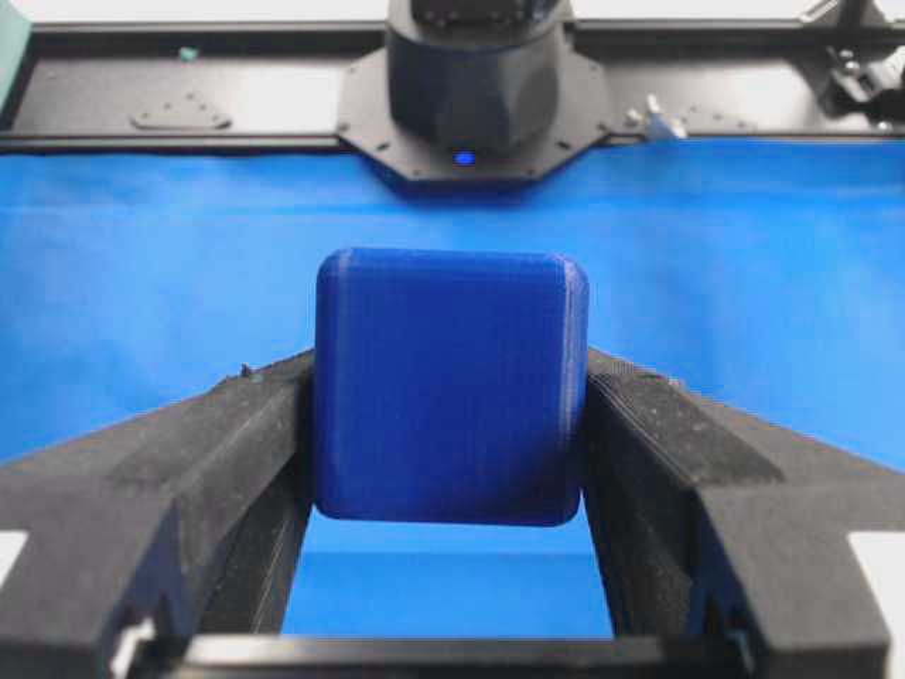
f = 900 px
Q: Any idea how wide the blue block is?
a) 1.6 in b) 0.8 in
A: a
